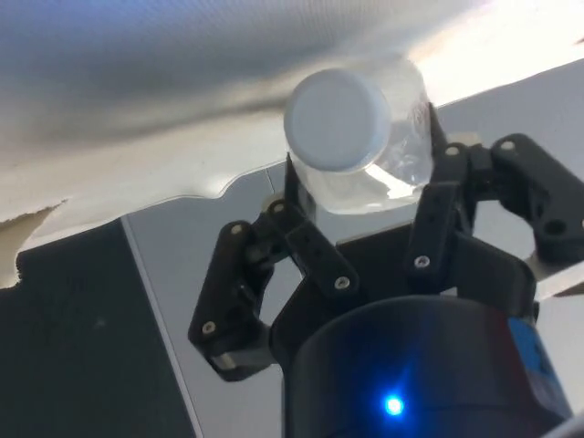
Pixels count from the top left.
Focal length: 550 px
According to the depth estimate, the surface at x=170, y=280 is 1.37 metres from the camera.
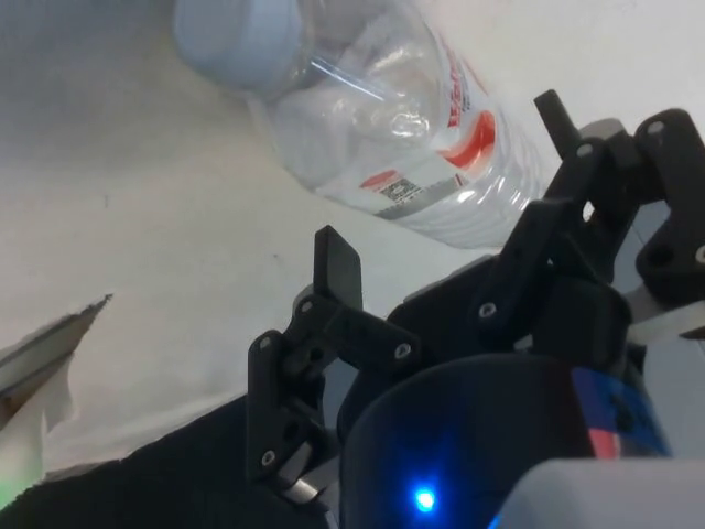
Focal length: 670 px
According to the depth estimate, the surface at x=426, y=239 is 0.51 metres from the camera.
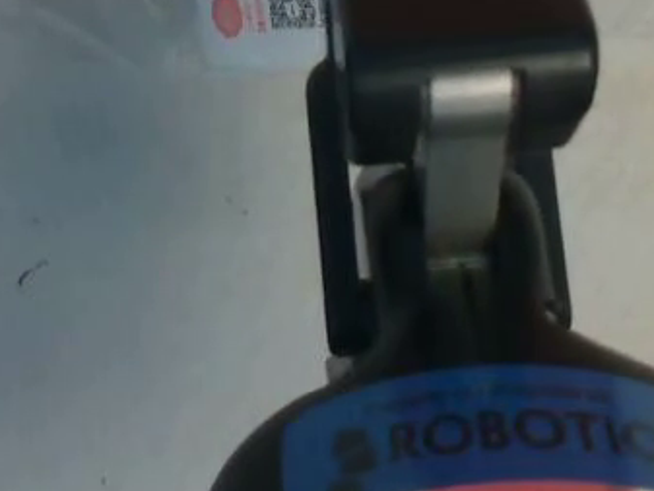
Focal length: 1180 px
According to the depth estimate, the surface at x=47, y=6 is 0.29 metres from the camera.
